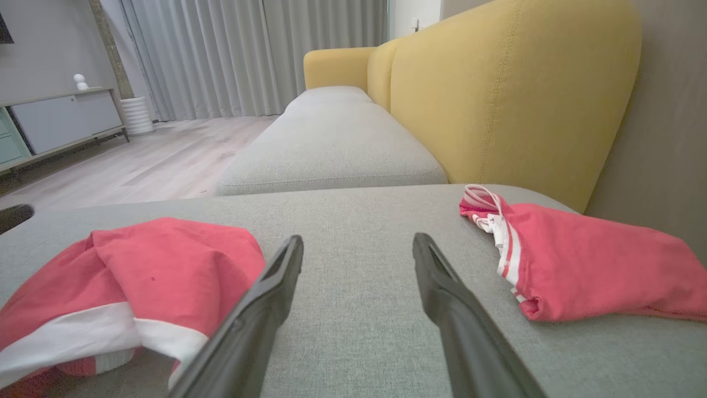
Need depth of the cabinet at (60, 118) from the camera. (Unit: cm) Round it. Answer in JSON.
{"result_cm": 186}
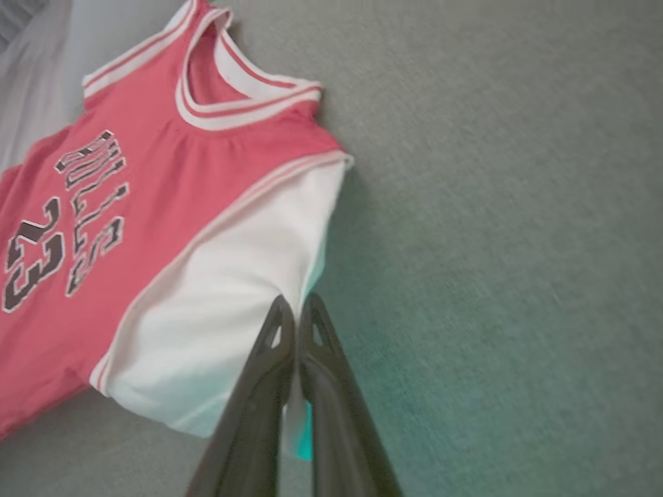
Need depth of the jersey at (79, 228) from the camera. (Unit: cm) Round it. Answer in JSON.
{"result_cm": 24}
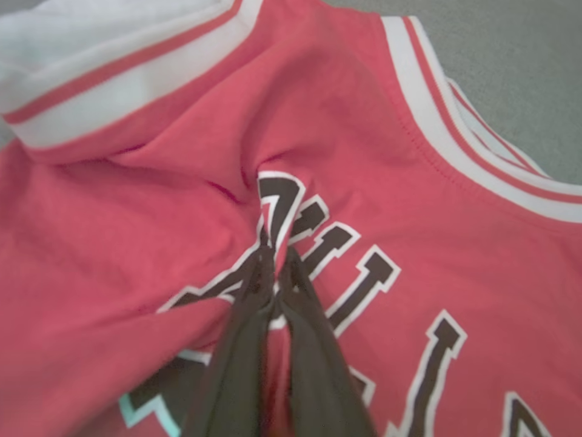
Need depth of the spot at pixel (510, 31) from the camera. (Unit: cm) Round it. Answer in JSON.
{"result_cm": 24}
